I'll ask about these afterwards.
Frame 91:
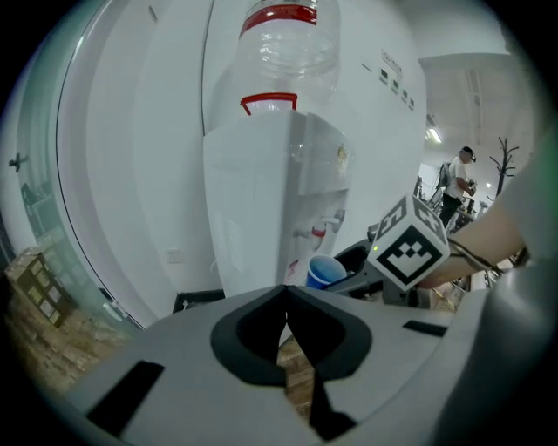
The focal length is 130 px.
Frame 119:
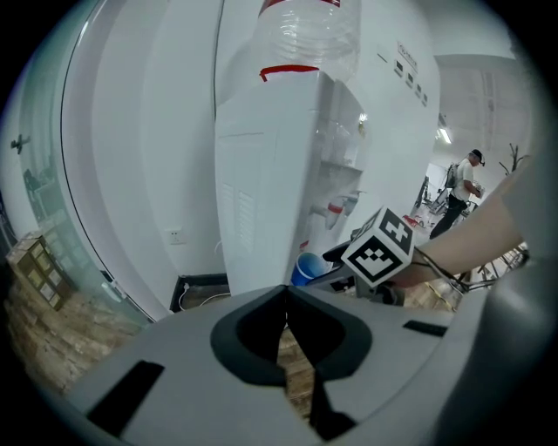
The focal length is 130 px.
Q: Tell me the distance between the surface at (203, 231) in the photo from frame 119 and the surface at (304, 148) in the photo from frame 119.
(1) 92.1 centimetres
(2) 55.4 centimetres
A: 2
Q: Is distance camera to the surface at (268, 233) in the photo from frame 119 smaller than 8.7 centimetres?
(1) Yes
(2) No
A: 2
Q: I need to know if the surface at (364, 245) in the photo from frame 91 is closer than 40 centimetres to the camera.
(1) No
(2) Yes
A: 2
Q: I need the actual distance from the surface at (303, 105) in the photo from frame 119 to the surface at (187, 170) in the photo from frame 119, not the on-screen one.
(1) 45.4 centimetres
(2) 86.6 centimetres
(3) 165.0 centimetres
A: 1
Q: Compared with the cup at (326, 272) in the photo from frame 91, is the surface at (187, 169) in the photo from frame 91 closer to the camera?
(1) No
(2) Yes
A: 1
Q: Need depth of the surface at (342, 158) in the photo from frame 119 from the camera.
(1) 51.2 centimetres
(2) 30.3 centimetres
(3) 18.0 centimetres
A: 3
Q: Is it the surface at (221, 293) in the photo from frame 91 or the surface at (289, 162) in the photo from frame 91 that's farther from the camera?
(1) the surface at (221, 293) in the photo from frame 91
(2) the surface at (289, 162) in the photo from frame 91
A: 1
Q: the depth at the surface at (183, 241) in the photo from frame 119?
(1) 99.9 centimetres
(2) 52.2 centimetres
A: 2
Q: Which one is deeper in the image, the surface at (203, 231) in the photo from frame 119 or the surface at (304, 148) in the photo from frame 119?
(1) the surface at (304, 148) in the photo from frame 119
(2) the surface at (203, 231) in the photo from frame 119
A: 2
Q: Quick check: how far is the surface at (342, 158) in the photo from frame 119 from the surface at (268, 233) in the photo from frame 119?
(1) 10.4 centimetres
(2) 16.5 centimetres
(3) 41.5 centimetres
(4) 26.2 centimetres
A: 2
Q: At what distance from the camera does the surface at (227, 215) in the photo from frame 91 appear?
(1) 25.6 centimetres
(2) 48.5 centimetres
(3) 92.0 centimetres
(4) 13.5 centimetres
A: 1
